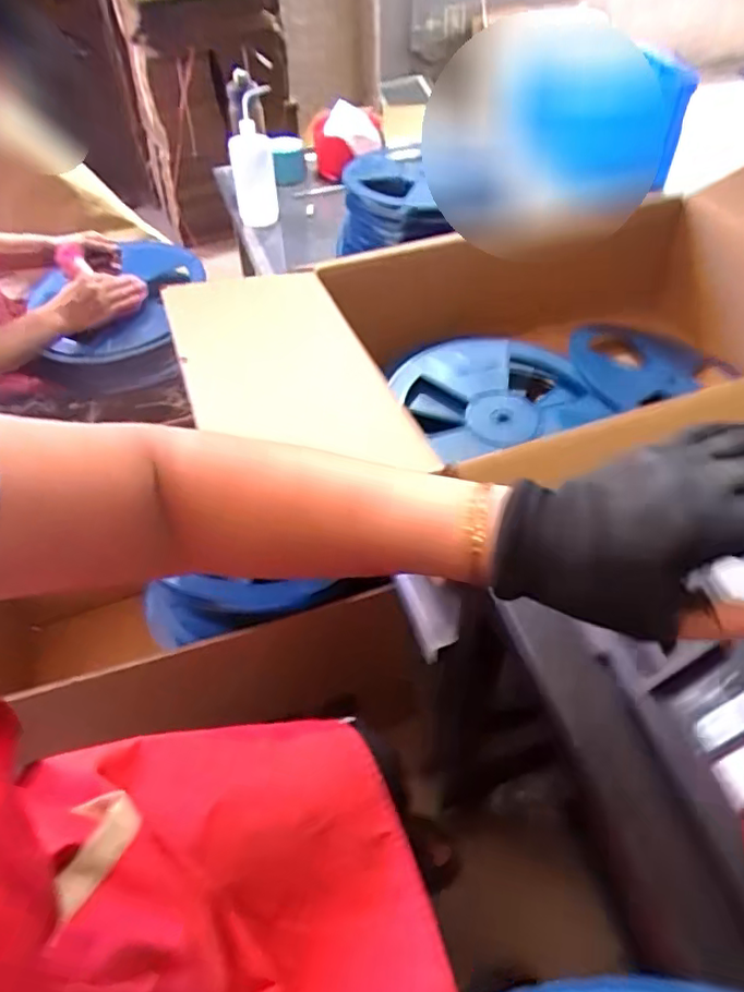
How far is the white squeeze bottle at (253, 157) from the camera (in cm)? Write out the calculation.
Edge pixels: (247, 90), (259, 229)
Actual span ≈ 31.8 cm
Span in pixels = sqrt((259 - 247)^2 + (229 - 90)^2) = 140 px
Focal length ≈ 640 px
Depth = focal length * actual span / span in pixels = 640 * 31.8 / 140 = 145.4 cm
